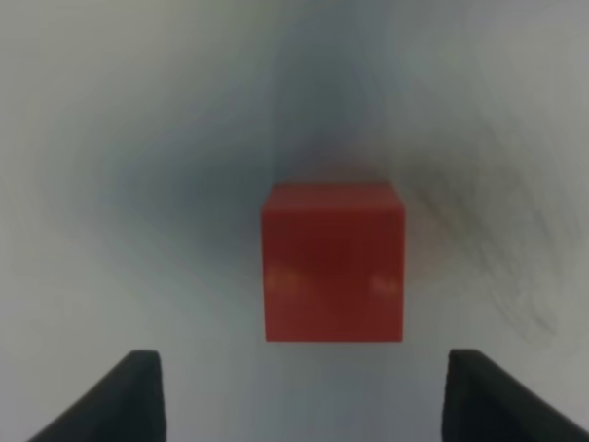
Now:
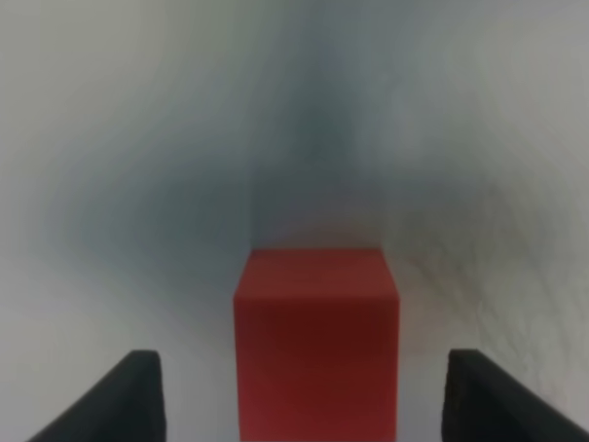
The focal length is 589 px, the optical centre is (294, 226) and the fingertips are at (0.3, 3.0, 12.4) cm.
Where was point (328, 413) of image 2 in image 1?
[342, 316]
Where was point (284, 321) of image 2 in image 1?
[305, 231]
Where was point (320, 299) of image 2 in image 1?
[336, 211]
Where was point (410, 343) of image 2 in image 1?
[416, 270]
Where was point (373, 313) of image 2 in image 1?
[382, 224]
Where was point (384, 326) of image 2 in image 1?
[391, 235]
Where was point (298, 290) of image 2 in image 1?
[317, 205]
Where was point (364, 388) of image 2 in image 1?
[374, 293]
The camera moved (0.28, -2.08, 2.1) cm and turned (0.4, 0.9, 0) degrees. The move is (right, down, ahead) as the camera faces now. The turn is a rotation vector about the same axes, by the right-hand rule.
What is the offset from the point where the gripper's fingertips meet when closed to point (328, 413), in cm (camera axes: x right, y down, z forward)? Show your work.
In image 1: (342, 316)
Lens distortion: small
Without the rotation = (342, 316) rotated by (-0.4, -0.9, 0) degrees = (333, 320)
Shift in y = 320 - 413 = -93 px
Pixels from centre = 320 - 226 = 94 px
Depth = (focal length * move down - pixels from centre * move ahead) / shift = (589 * (-2.08) - 94 * 2.1) / (-93) = (-1225.12 - 197.4) / (-93) = -1422.52 / (-93) = 15.3 cm
Right of the camera = (x - centre x) * depth / focal length = (328 - 294) * 15.3 / 589 = 0.9 cm
Down from the camera = (y - centre y) * depth / focal length = (413 - 226) * 15.3 / 589 = 4.9 cm
From the fingertips = (right, down, depth) - fingertips = (0.9, 4.9, 15.3) - (0.3, 3.0, 12.4) = (0.6, 1.9, 2.9) cm
Is that point where the fingertips would close? no
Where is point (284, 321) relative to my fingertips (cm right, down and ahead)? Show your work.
In image 1: (305, 231)
Lens distortion: small
Without the rotation = (305, 231) rotated by (-0.4, -0.9, 0) degrees = (296, 235)
Shift in y = 235 - 321 = -86 px
Pixels from centre = 235 - 226 = 9 px
Depth = (focal length * move down - pixels from centre * move ahead) / shift = (589 * (-2.08) - 9 * 2.1) / (-86) = (-1225.12 - 18.9) / (-86) = -1244.02 / (-86) = 14.5 cm
Right of the camera = (x - centre x) * depth / focal length = (284 - 294) * 14.5 / 589 = -0.2 cm
Down from the camera = (y - centre y) * depth / focal length = (321 - 226) * 14.5 / 589 = 2.3 cm
From the fingertips = (right, down, depth) - fingertips = (-0.2, 2.3, 14.5) - (0.3, 3.0, 12.4) = (-0.5, -0.7, 2.1) cm
Is that point where the fingertips would close? no
